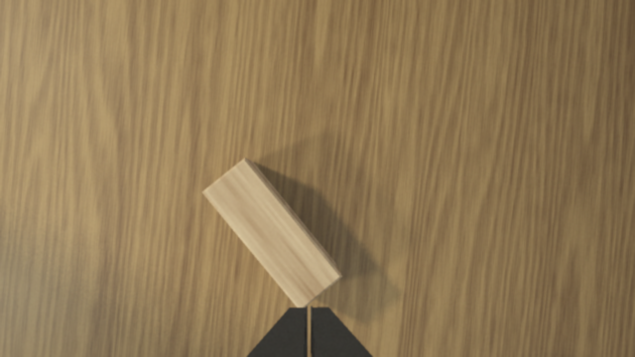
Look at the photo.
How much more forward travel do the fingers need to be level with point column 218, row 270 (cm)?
~12.9 cm

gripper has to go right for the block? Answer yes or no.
no

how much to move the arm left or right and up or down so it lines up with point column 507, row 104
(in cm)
right 13.3 cm, up 9.4 cm

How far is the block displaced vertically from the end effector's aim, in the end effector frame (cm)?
up 1.6 cm

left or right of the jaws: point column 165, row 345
left

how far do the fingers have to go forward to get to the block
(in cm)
~8.9 cm

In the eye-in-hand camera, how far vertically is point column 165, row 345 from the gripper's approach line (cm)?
down 6.1 cm

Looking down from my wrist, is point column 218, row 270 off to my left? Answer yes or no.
yes

